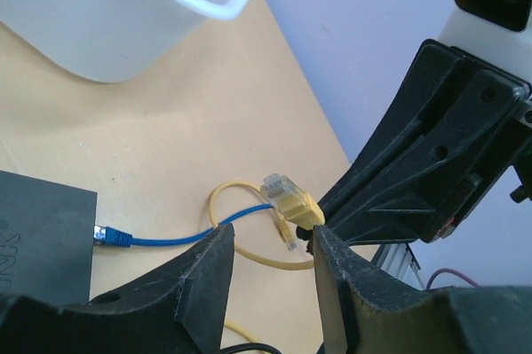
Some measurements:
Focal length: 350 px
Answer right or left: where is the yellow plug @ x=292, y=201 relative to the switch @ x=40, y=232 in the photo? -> right
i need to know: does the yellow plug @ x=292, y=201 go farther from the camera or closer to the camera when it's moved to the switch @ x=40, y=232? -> farther
